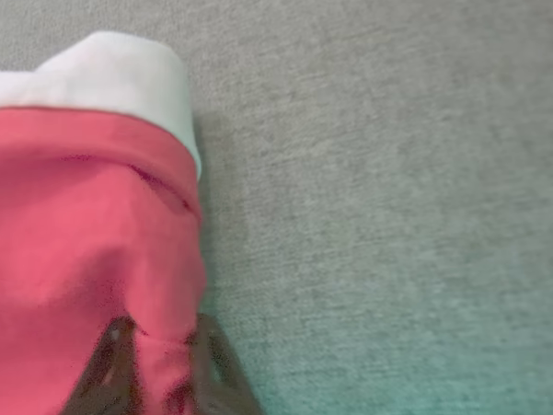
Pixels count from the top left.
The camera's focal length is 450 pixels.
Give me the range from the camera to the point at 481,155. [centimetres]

About 11.4 cm

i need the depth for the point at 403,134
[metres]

About 0.120 m

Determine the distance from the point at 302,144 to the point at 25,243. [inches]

About 2.8 in

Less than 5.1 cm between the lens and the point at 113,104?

No

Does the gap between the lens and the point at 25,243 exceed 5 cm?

Yes

